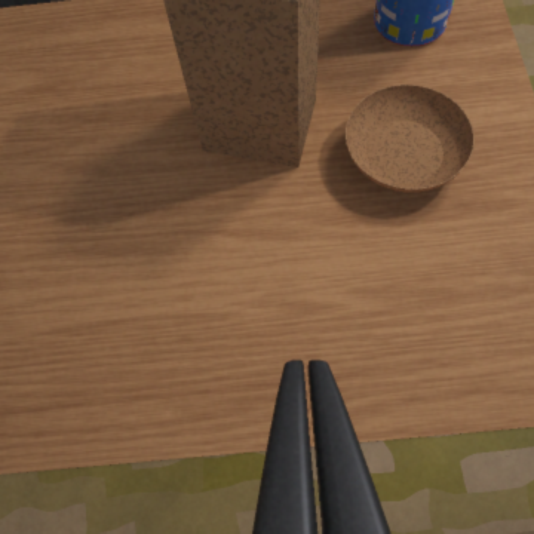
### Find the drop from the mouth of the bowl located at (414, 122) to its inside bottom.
about 0.9 inches

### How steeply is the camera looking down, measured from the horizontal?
about 66°

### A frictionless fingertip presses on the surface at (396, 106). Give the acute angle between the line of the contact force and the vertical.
about 45°

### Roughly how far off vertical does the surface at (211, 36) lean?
about 0°

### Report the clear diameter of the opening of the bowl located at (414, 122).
about 3.8 inches

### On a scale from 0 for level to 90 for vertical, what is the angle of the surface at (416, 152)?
about 0°

